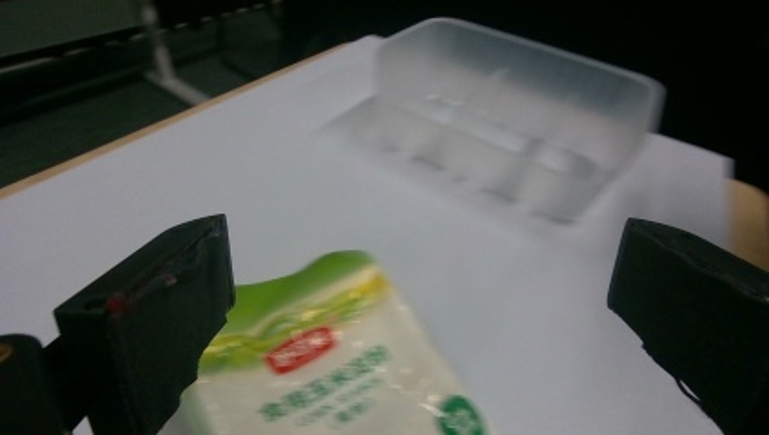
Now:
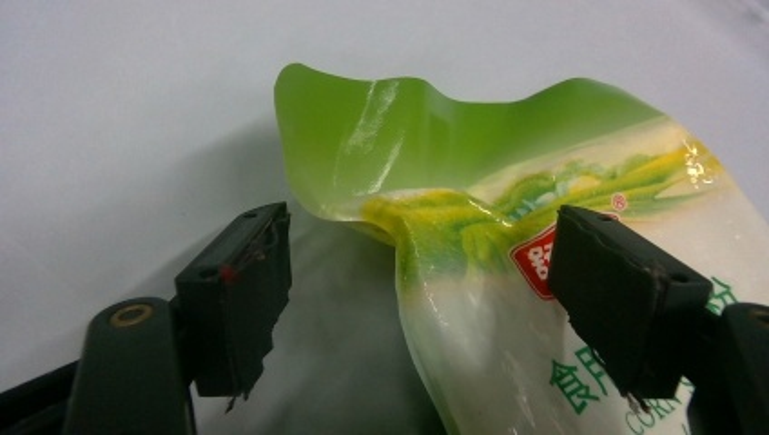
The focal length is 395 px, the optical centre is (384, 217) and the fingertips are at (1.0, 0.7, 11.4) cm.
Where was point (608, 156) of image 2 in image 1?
[329, 294]
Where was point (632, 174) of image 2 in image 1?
[342, 300]
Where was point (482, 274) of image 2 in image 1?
[236, 372]
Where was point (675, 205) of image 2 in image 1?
[364, 312]
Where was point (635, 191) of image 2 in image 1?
[338, 310]
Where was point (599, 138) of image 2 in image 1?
[326, 286]
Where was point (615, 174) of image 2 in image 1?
[329, 304]
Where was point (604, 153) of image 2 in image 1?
[327, 293]
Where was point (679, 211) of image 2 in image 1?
[365, 314]
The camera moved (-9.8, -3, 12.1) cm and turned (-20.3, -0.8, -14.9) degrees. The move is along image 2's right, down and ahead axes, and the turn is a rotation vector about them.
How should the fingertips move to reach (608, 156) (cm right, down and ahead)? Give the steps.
Match in image 1: (329, 294)
Lens distortion: small
Corrected for the turn = (329, 294) rotated by (20.3, 0.8, 14.9) degrees = (335, 138)
Disparity in x = 335 − 608 = -273 px
Pixels from centre = 335 − 384 = -49 px
Depth = (focal length × move right − pixels from centre × move ahead) ÷ disparity = (395 × (-9.8) − (-49) × 12.1) ÷ (-273) = (-3871 − (-592.9)) ÷ (-273) = -3278.1 ÷ (-273) = 12.0 cm
Right of the camera = (x − centre x) × depth ÷ focal length = (608 − 384) × 12.0 ÷ 395 = 6.8 cm
Down from the camera = (y − centre y) × depth ÷ focal length = (156 − 217) × 12.0 ÷ 395 = -1.9 cm
From the fingertips = (right, down, depth) − fingertips = (6.8, -1.9, 12.0) − (1.0, 0.7, 11.4) = (5.8, -2.6, 0.6) cm
Is that point where the fingertips would close? no
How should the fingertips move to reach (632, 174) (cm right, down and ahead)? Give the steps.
Match in image 1: (342, 300)
Lens distortion: small
Corrected for the turn = (342, 300) rotated by (20.3, 0.8, 14.9) degrees = (346, 147)
Disparity in x = 346 − 632 = -286 px
Pixels from centre = 346 − 384 = -38 px
Depth = (focal length × move right − pixels from centre × move ahead) ÷ disparity = (395 × (-9.8) − (-38) × 12.1) ÷ (-286) = (-3871 − (-459.8)) ÷ (-286) = -3411.2 ÷ (-286) = 11.9 cm
Right of the camera = (x − centre x) × depth ÷ focal length = (632 − 384) × 11.9 ÷ 395 = 7.5 cm
Down from the camera = (y − centre y) × depth ÷ focal length = (174 − 217) × 11.9 ÷ 395 = -1.3 cm
From the fingertips = (right, down, depth) − fingertips = (7.5, -1.3, 11.9) − (1.0, 0.7, 11.4) = (6.5, -2.0, 0.5) cm
Is that point where the fingertips would close? no
